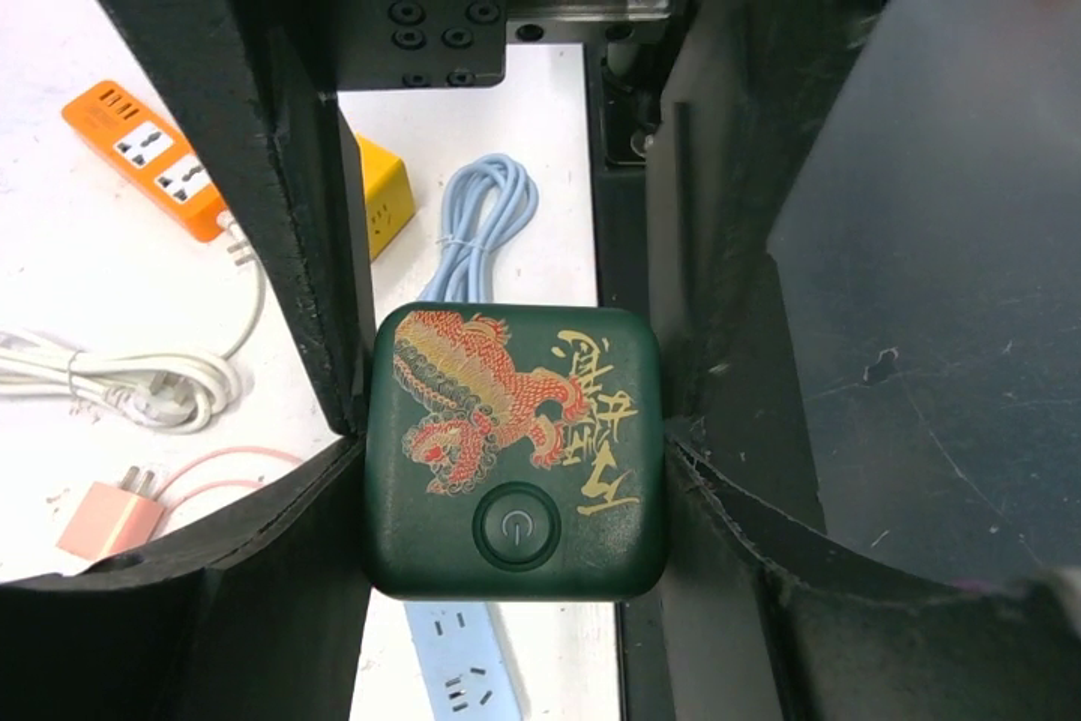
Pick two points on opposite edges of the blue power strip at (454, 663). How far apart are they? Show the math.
True size ≈ 4.4 cm
Edges: (421, 673), (501, 650)
Apparent size = √((501 − 421)² + (673 − 650)²) = 83 px
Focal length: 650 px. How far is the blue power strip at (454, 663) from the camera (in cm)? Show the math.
Depth = focal length × true size ÷ apparent size = 650 × 4.4 ÷ 83 = 34.5 cm
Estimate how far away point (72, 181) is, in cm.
50.4
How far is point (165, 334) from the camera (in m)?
0.454
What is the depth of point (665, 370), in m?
0.139
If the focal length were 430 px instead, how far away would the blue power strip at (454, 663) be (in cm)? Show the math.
Depth = focal length × true size ÷ apparent size = 430 × 4.4 ÷ 83 = 22.8 cm
